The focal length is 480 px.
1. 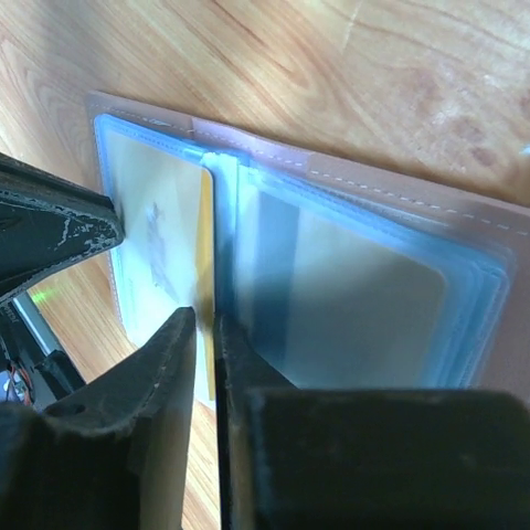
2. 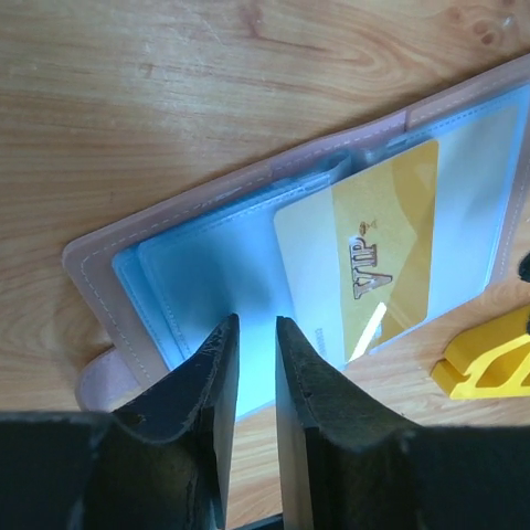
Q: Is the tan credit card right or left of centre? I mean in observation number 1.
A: left
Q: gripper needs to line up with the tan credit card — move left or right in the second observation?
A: right
